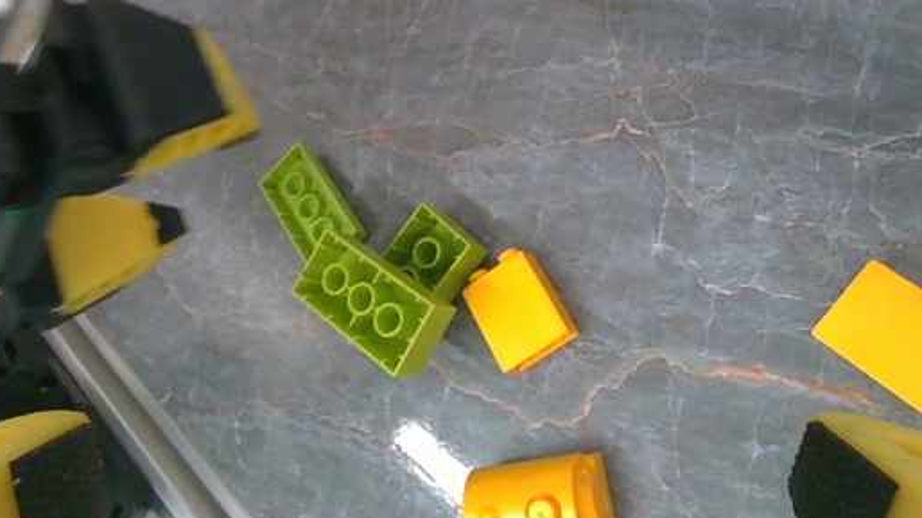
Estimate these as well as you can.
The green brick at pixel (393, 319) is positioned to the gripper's left.
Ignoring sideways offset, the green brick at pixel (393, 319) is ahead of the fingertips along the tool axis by 160 mm.
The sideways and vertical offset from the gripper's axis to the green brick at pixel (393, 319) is 20 mm left and 101 mm down.
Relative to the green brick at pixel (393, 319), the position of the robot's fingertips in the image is lower.
